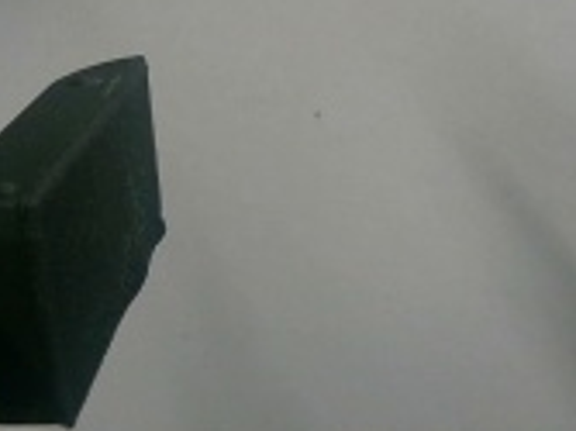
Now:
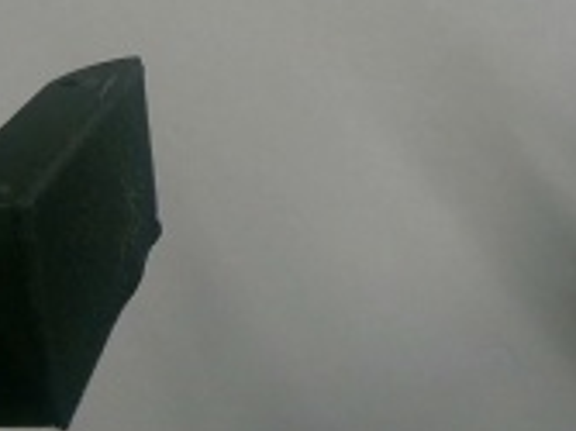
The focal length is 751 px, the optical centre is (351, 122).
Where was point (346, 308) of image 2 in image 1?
out of view
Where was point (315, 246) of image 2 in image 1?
[378, 415]
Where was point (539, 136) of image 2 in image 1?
out of view
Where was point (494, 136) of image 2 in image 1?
[565, 312]
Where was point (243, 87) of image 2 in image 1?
[306, 234]
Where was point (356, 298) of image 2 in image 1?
out of view
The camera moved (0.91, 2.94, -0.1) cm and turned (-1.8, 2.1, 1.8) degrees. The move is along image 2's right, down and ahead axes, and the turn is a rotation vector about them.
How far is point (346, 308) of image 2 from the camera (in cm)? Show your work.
Same point in image 1: out of view, so can't triangulate
Estimated depth ≈ 15.0 cm
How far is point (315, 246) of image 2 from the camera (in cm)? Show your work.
Same point in image 1: (378, 415)
Lens distortion: small
Corrected for the turn = (378, 415) rotated by (1.8, -2.1, -1.8) degrees = (359, 387)
Shift in y = 387 - 246 = 141 px
Pixels from centre = 387 - 122 = 265 px
Depth = (focal length × move down - pixels from centre × move ahead) / shift = (751 × 2.94 - 265 × (-0.1)) / 141 = (2207.94 - (-26.5)) / 141 = 2234.44 / 141 = 15.8 cm
